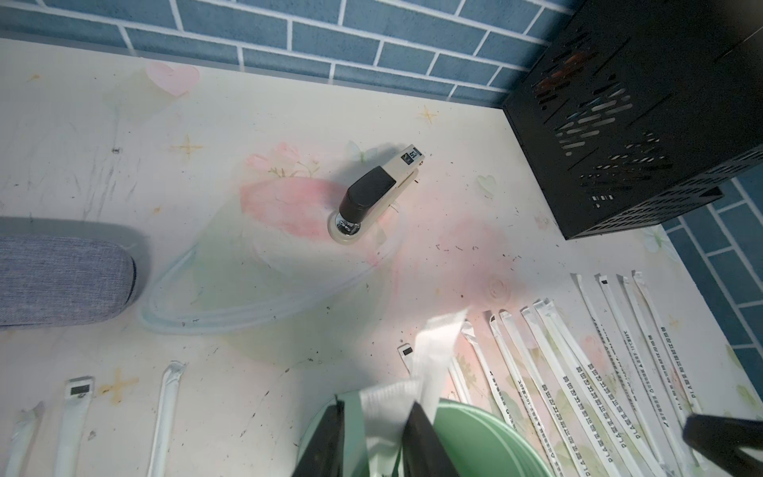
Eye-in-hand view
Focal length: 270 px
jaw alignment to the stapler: 3 mm left / 19 mm up
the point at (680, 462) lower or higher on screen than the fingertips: lower
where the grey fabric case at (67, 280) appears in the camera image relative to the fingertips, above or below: above
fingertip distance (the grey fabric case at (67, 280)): 232 mm
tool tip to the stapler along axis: 190 mm
